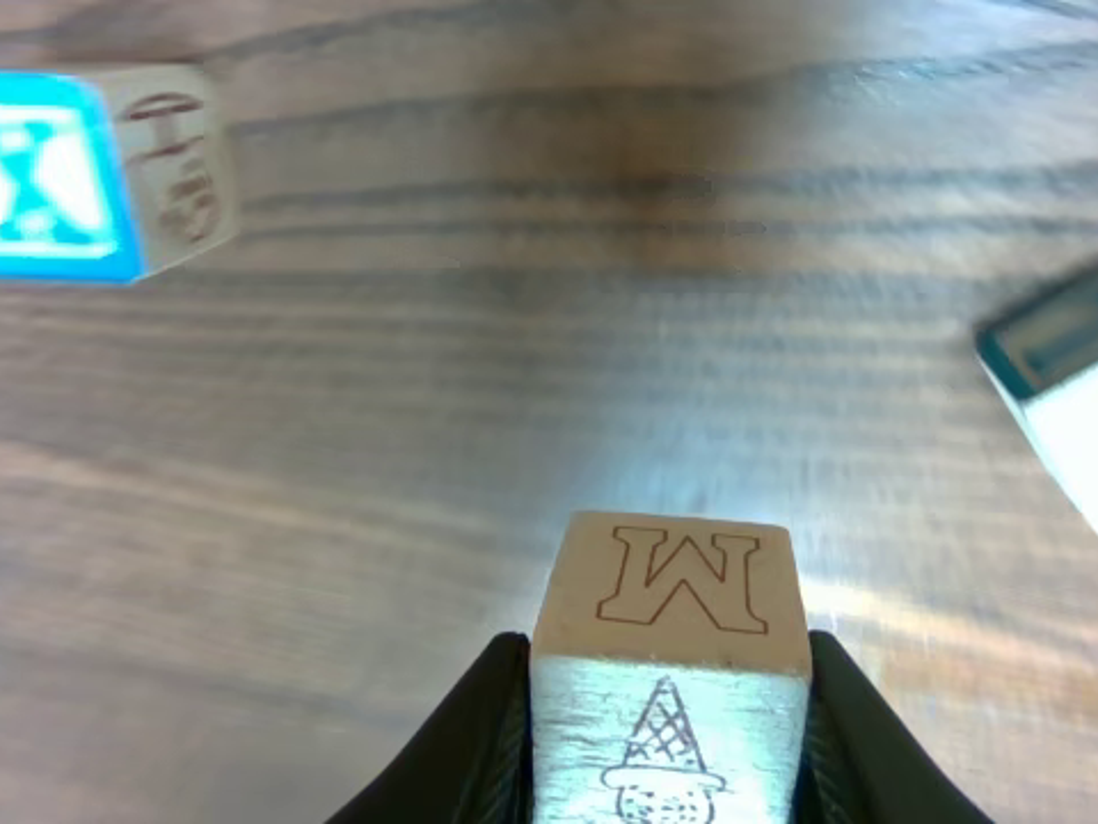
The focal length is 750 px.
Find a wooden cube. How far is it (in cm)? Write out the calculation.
Location: (671, 648)
Endpoints: (531, 668), (810, 668)
Size in pixels = 810 - 531 = 279 px
True size ≈ 2.9 cm
Distance from the camera = focal length * true size / size in pixels = 750 * 2.9 / 279 = 7.8 cm
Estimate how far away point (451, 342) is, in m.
0.155
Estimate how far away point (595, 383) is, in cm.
15.7
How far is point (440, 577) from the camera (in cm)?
18.6
